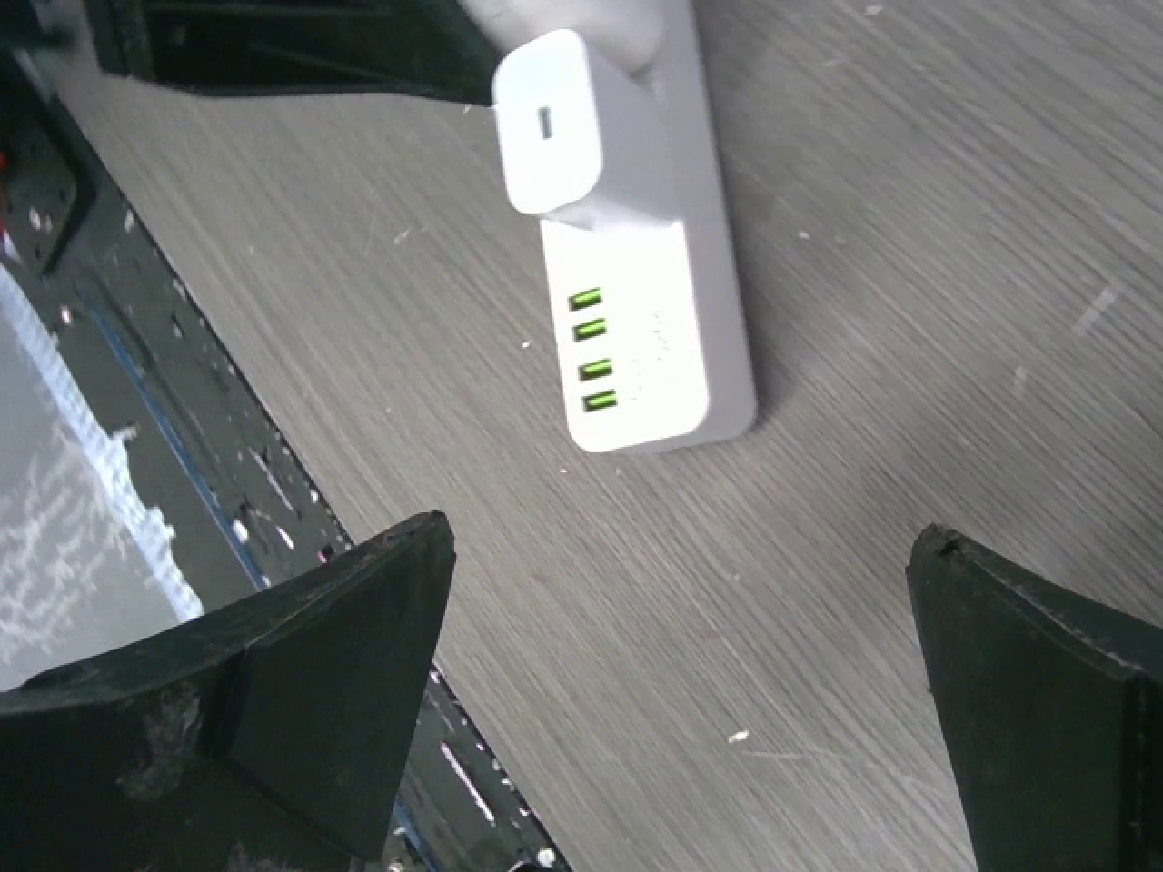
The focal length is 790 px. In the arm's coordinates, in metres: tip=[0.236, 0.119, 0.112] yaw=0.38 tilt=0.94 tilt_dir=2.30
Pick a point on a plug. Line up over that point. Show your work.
Plug: at (580, 122)
Spot straight below the gripper: (828, 499)
Gap right in the picture ~ -0.037 m
Gap up in the picture ~ 0.096 m
Picture right, in the arm's axes = (cos(yaw), sin(yaw)) = (cos(0.38), sin(0.38)) = (0.929, 0.371)
Picture up, in the arm's axes = (-sin(yaw), cos(yaw)) = (-0.371, 0.929)
Move = gap right * picture right + gap up * picture up = -0.037 * (0.929, 0.371) + 0.096 * (-0.371, 0.929) = (-0.070, 0.075) m
Target = tip + move = (0.236, 0.119) + (-0.070, 0.075) = (0.166, 0.194) m
Distance to move = sqrt((-0.070)**2 + 0.075**2) = 0.103 m
Lined up already (within 0.02 m)? 0.103 >= 0.02, so no
